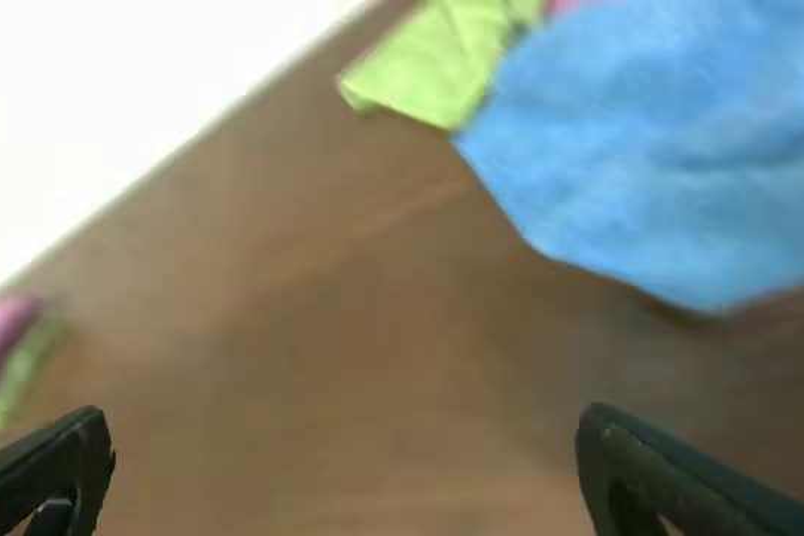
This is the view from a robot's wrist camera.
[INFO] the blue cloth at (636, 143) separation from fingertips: 9 inches
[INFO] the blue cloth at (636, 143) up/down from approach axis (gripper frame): up 1 inch
